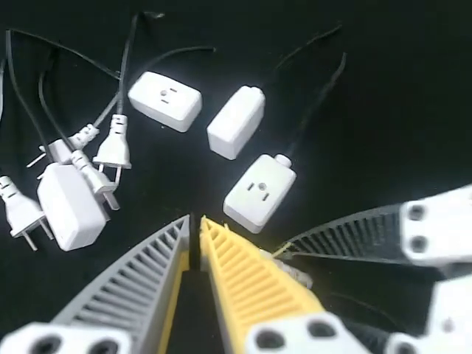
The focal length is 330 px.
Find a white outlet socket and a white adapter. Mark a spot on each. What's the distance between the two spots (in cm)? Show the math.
White outlet socket: pixel (259, 192), depth ≈ 21.7 cm
White adapter: pixel (70, 206), depth ≈ 20.0 cm
Offset in the image plane ≈ 11.4 cm
Depth offset = 21.7 − 20.0 = 1.7 cm
Distance = √(offset in the image plane² + depth offset²) = √(11.4² + 1.7²) = 11.5 cm
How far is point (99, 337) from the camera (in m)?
0.067
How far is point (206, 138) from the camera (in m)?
0.253
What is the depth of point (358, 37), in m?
0.298
